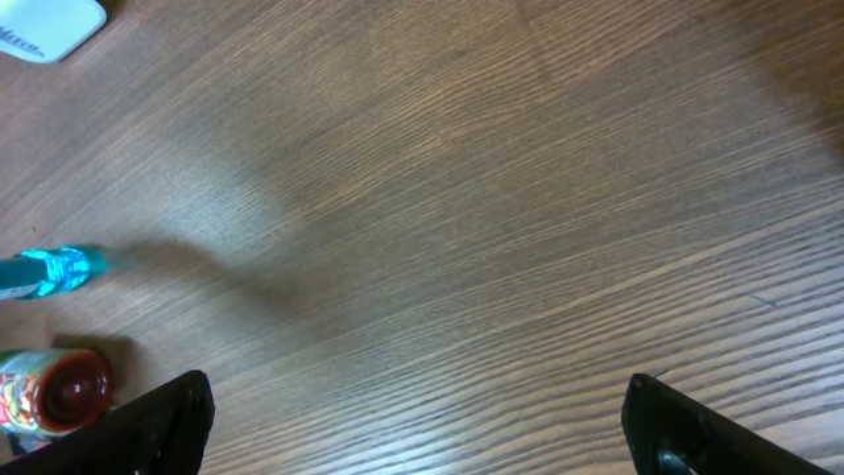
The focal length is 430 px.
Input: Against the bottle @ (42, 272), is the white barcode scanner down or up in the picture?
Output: Up
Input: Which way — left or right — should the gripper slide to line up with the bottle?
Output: Left
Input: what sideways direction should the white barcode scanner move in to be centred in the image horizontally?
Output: Right
